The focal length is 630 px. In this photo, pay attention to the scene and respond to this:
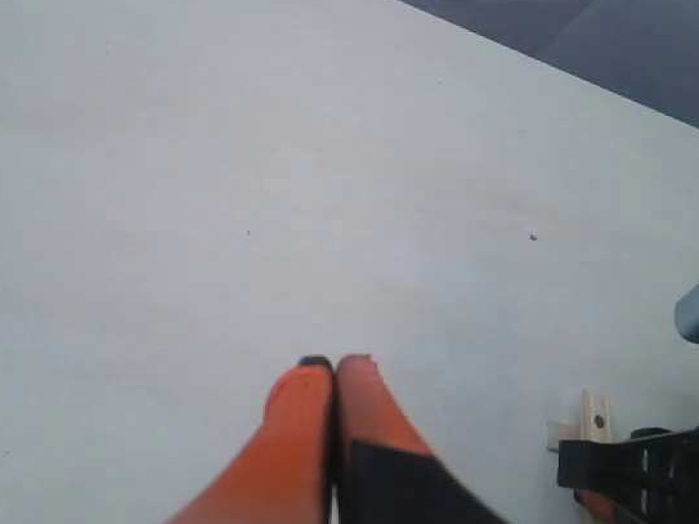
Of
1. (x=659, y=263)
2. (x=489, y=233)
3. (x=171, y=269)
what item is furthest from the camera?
(x=659, y=263)

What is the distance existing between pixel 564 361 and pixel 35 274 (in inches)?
13.54

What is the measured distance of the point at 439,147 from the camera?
49.6 cm

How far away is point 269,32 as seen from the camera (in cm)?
47.0

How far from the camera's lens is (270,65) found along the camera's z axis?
0.456 metres

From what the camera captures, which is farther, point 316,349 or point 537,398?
point 537,398

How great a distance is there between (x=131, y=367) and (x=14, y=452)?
6.3 cm

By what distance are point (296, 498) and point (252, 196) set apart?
0.342 metres

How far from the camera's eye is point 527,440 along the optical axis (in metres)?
0.413

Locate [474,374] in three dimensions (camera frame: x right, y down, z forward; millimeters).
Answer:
(81, 72, 417)

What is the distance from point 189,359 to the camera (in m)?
0.342

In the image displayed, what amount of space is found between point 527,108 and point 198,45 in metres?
0.294

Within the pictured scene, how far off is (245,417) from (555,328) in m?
0.240

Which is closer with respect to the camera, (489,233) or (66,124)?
(66,124)

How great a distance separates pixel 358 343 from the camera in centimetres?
39.0

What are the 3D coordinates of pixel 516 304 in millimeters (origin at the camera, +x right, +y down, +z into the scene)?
(119, 30, 459)

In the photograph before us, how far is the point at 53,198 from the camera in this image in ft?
1.136

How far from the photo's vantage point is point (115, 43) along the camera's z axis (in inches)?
15.98

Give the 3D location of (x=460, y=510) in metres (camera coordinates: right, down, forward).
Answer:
(0.012, 0.027, 0.072)

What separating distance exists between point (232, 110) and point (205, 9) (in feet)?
0.290

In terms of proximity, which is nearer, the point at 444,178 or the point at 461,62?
the point at 444,178

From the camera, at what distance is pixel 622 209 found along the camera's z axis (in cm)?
56.0

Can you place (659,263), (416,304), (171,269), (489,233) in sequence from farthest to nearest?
(659,263), (489,233), (416,304), (171,269)
